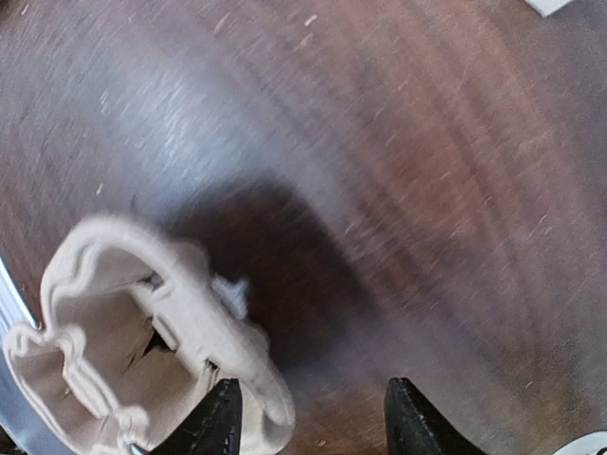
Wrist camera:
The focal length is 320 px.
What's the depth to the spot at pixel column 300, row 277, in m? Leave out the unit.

0.122

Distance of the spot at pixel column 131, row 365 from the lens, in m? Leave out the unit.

0.127

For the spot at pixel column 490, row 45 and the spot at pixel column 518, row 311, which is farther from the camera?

spot at pixel column 518, row 311

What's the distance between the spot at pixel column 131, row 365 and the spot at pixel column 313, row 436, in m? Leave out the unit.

0.099

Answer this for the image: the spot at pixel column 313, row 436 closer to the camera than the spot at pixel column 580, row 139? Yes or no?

No.

